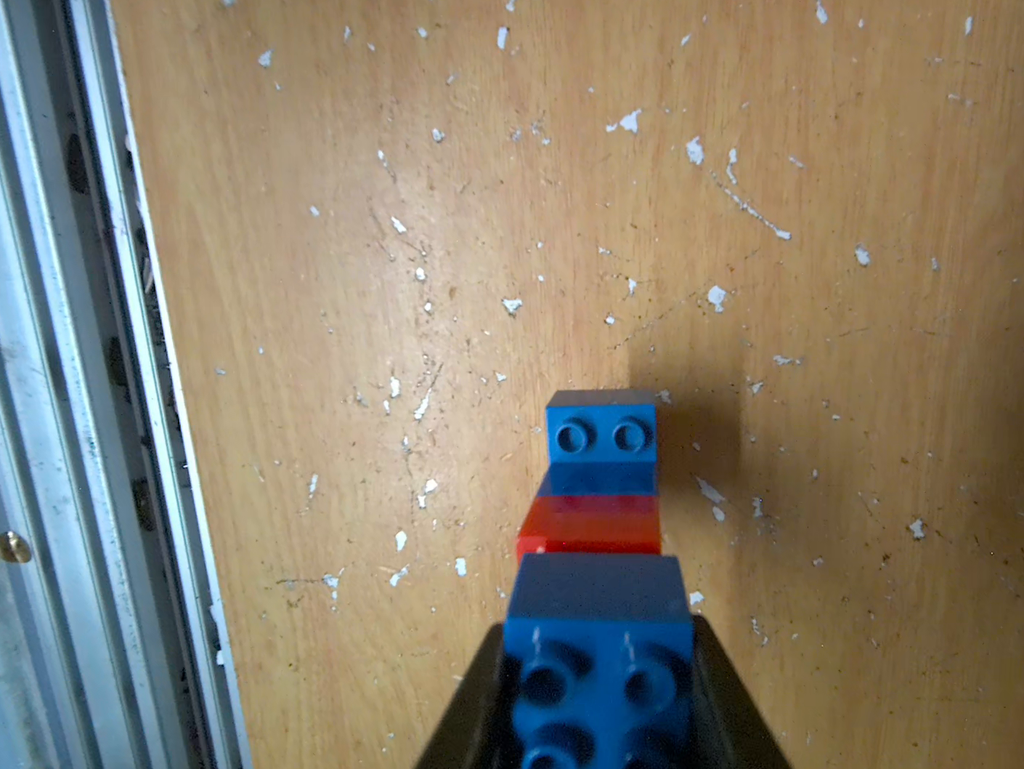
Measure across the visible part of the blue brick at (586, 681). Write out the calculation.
Physical size: about 2.6 cm
Opposite edges: (520, 681), (689, 681)
Size in the image = 689 - 520 = 169 px
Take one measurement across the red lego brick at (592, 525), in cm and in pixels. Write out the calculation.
Physical size: about 3.0 cm
Opposite edges: (521, 527), (659, 524)
Size in the image = sqrt((659 - 521)^2 + (527 - 524)^2) = 138 px
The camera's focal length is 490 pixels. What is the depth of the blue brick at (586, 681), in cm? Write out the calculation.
Depth = focal length * physical size / size in the image = 490 * 2.6 / 169 = 7.5 cm
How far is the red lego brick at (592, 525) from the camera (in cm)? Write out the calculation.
Depth = focal length * physical size / size in the image = 490 * 3.0 / 138 = 10.7 cm
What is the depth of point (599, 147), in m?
0.177
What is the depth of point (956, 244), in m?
0.170
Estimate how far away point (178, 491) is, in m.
0.252
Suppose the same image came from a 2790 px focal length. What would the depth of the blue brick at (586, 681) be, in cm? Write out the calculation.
Depth = focal length * physical size / size in the image = 2790 * 2.6 / 169 = 42.9 cm
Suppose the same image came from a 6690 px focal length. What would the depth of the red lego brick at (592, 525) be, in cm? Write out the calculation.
Depth = focal length * physical size / size in the image = 6690 * 3.0 / 138 = 145.4 cm
